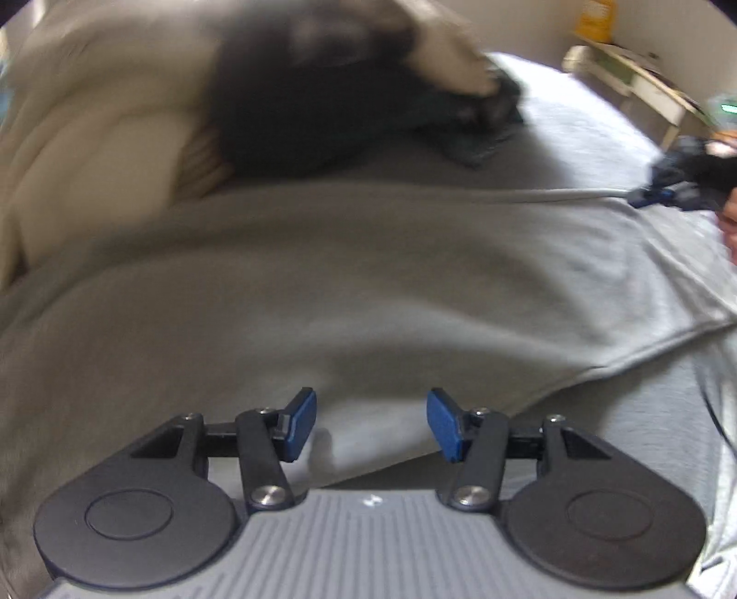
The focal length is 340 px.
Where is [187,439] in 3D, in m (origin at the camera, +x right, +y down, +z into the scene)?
(-0.050, 0.032, 0.081)

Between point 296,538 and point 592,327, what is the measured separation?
0.245 meters

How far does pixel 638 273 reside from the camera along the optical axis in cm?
25.9

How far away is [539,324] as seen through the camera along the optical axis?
211 millimetres

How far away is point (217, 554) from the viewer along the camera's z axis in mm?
46

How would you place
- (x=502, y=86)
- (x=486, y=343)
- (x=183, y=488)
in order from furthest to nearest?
(x=502, y=86)
(x=486, y=343)
(x=183, y=488)

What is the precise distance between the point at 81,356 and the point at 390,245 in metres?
0.219

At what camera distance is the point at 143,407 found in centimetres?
15.7

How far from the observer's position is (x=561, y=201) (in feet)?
0.976

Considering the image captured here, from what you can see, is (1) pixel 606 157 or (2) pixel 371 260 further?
(1) pixel 606 157

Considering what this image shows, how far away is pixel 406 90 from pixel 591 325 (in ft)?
0.861

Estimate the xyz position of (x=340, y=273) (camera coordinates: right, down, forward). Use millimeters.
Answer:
(-19, -30, 209)

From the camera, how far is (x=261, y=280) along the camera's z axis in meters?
0.199

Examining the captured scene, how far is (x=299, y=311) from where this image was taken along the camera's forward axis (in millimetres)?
193

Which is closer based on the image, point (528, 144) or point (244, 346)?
point (244, 346)

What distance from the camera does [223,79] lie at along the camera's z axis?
0.200m

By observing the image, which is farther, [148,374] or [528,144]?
[528,144]

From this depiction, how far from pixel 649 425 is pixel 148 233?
0.391 m

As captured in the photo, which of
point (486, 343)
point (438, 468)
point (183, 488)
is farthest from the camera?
point (486, 343)

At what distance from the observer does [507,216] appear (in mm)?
264

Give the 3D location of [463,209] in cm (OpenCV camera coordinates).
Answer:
(7.3, -8.9, 25.5)

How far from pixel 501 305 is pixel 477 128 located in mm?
279
